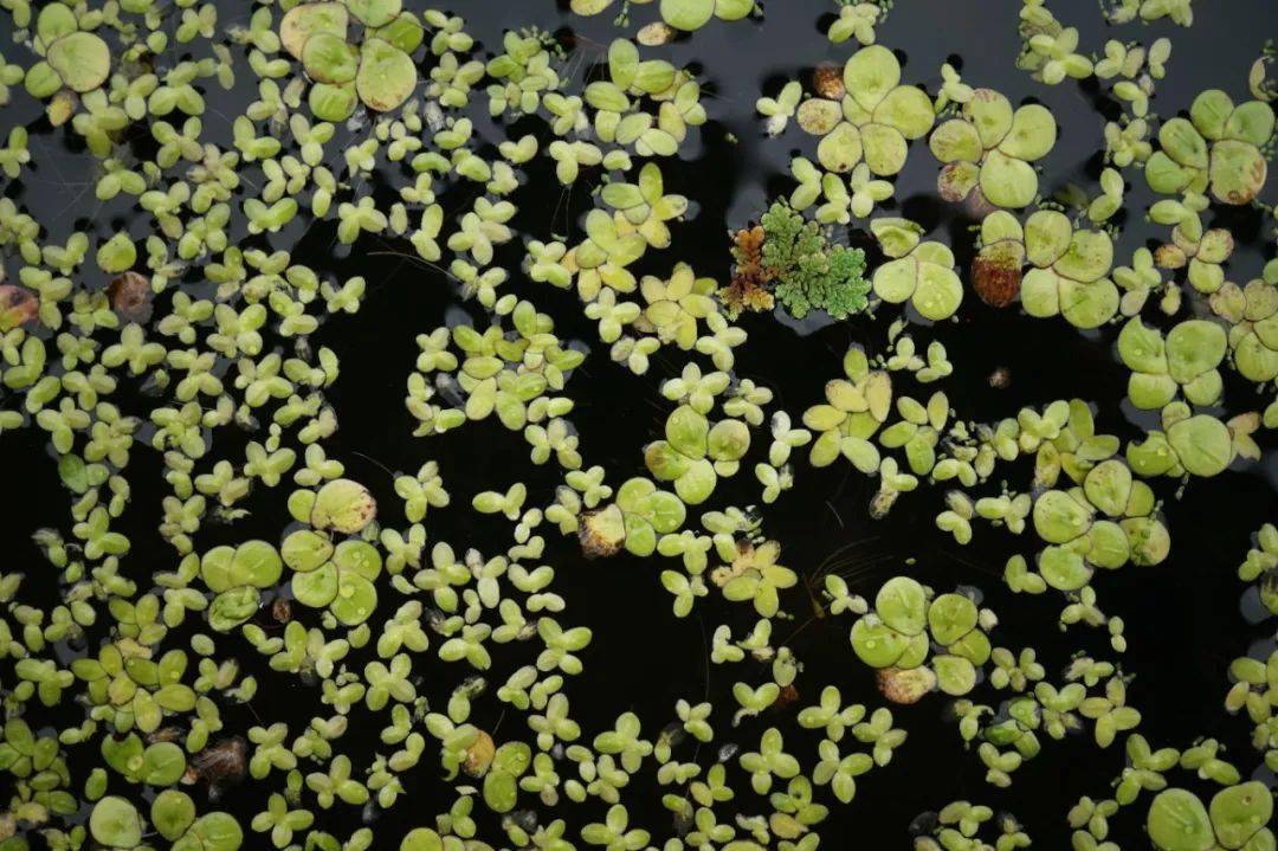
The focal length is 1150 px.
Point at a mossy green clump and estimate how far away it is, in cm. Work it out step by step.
Position in the image: (812, 266)
Opposite edges: (762, 218), (859, 311)
Apparent span = √((859 − 762)² + (311 − 218)²) = 134 px
Actual span ≈ 1.5 cm
Distance = focal length × actual span / apparent span = 1150 × 1.5 / 134 = 12.9 cm
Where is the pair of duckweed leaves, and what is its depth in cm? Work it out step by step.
Position in the image: (867, 116)
Opposite edges: (821, 166), (899, 63)
Apparent span = √((899 − 821)² + (166 − 63)²) = 129 px
Actual span ≈ 1.4 cm
Distance = focal length × actual span / apparent span = 1150 × 1.4 / 129 = 12.5 cm
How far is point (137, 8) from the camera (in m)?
0.123
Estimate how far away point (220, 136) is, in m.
0.124
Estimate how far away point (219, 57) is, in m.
0.123
